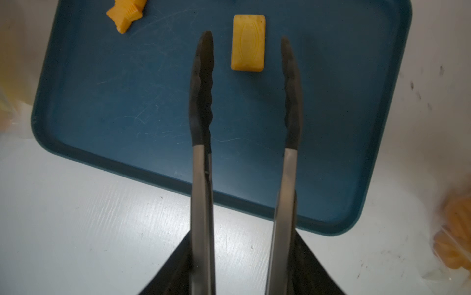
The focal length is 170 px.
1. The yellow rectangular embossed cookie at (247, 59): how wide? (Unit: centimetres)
3.6 centimetres
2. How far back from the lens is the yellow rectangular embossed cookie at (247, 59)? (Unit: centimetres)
18.2 centimetres
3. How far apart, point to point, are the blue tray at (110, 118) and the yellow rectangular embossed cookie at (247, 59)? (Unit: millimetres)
169 millimetres
